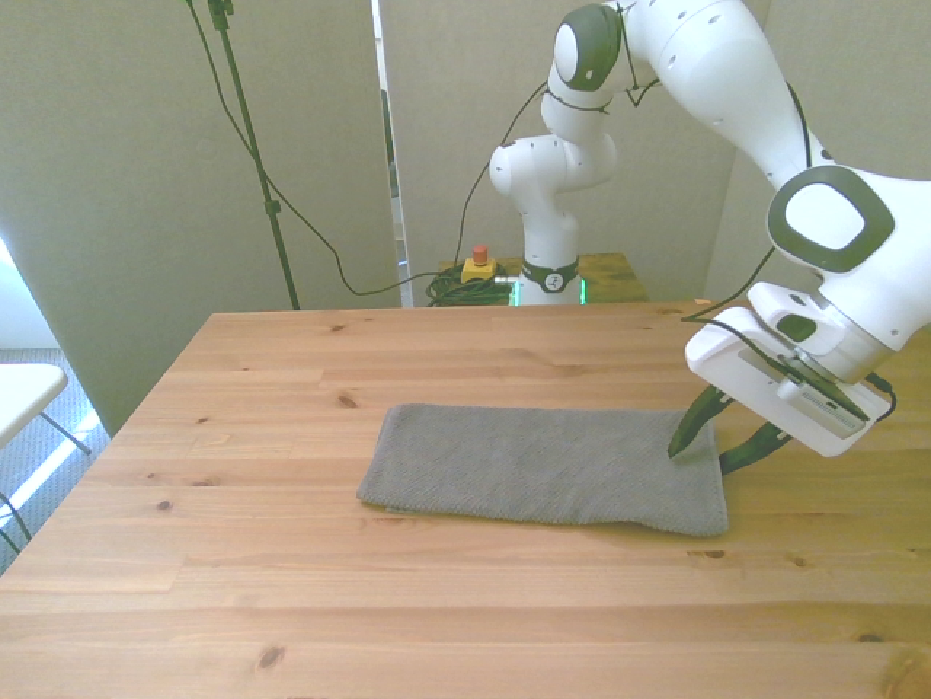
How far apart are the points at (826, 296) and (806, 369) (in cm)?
7.0
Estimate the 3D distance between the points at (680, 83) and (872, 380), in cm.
37.2
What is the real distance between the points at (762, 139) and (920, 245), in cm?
24.6
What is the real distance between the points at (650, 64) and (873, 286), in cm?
42.7
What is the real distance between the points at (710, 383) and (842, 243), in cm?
17.3
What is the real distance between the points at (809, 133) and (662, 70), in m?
0.178
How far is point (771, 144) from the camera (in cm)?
65.3
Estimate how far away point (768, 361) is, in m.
0.546
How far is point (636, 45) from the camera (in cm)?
70.5
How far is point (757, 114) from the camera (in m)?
0.635
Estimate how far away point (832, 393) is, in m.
0.551
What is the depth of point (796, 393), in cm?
55.6
